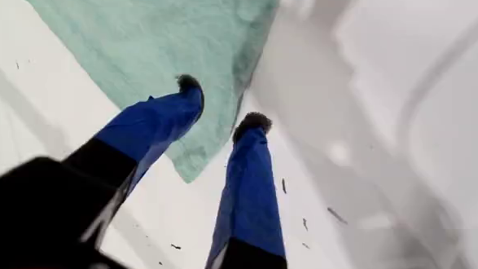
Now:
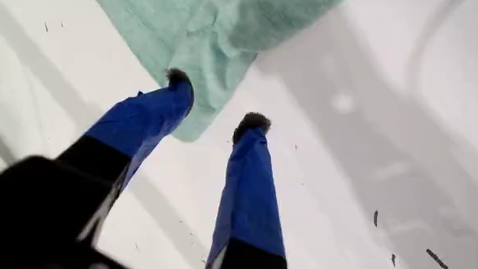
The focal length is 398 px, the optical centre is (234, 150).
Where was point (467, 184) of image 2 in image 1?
[343, 140]
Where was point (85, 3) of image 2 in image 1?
[48, 39]
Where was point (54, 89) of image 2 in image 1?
[28, 118]
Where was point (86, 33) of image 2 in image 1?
[50, 64]
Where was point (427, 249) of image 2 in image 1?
[328, 208]
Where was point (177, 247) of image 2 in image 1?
[135, 253]
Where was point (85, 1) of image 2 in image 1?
[48, 37]
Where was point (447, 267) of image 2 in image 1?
[347, 223]
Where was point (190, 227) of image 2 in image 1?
[144, 229]
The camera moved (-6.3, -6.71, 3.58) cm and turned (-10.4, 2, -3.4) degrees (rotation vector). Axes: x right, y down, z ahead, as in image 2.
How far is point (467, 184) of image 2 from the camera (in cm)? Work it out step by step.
Match in image 1: (343, 140)
Lens distortion: small
Corrected for the turn = (343, 140) rotated by (10.4, -2, 3.4) degrees = (333, 73)
Disparity in x = 333 - 467 = -134 px
Pixels from centre = 333 - 234 = 99 px
Depth = (focal length * move right - pixels from centre * move ahead) / disparity = (398 * (-6.3) - 99 * 3.58) / (-134) = (-2507.4 - 354.42) / (-134) = -2861.82 / (-134) = 21.4 cm
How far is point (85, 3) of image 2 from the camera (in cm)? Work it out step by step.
Match in image 1: (48, 39)
Lens distortion: small
Corrected for the turn = (48, 39) rotated by (10.4, -2, 3.4) degrees = (26, -60)
Disparity in y = -60 - 3 = -63 px
Pixels from centre = -60 - 150 = -210 px
Depth = (focal length * move down - pixels from centre * move ahead) / disparity = (398 * (-6.71) - (-210) * 3.58) / (-63) = (-2670.58 - (-751.8)) / (-63) = -1918.78 / (-63) = 30.5 cm
